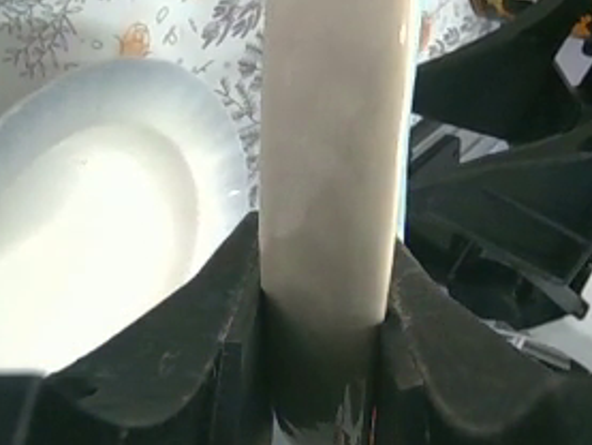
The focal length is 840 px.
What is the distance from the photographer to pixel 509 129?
430 mm

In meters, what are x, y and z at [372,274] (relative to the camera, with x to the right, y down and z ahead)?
(0.009, 0.006, 0.102)

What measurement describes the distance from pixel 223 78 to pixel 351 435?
0.337 meters

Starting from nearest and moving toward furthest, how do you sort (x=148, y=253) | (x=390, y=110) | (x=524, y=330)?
1. (x=390, y=110)
2. (x=148, y=253)
3. (x=524, y=330)

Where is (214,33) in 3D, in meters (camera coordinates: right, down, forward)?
(-0.040, -0.095, 0.414)

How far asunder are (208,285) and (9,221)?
0.255 meters

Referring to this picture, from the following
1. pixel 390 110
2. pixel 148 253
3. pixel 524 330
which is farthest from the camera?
pixel 524 330

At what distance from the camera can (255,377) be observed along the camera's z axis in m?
0.090

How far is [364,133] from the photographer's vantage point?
9.4 centimetres

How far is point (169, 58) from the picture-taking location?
1.295 ft

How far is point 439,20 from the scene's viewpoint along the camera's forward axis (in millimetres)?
604

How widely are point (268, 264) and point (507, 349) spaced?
0.105ft

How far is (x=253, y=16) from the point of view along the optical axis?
0.434 metres

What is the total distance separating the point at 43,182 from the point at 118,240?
6.1 cm

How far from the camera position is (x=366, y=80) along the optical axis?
0.303 ft

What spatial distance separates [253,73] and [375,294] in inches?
14.12

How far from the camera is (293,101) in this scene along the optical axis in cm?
9.6

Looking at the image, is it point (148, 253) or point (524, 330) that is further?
point (524, 330)

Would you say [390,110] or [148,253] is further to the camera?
[148,253]

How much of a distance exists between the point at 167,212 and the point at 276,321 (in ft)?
0.978

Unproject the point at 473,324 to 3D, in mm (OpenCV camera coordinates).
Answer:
(20, 11, 94)

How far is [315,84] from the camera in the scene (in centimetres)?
9.4
